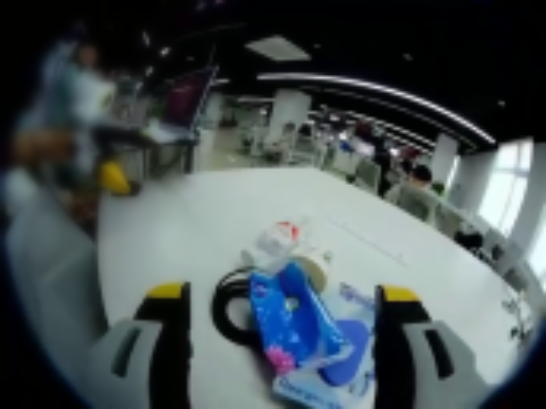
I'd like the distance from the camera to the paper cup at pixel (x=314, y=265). Roughly 0.245 meters.
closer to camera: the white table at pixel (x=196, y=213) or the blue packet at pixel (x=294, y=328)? The blue packet.
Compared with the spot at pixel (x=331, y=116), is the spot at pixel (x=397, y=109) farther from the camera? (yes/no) Yes.
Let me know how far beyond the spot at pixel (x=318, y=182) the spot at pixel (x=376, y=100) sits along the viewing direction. Roughly 3.080 meters.
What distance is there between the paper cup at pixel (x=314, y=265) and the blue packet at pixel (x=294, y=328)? Roughly 0.099 meters.
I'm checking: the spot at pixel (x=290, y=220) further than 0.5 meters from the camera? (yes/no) No.
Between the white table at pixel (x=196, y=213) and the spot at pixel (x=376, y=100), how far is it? Roughly 5.591 meters.
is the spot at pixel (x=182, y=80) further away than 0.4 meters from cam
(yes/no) Yes.
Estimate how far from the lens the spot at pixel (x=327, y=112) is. Roughly 3.318 meters.
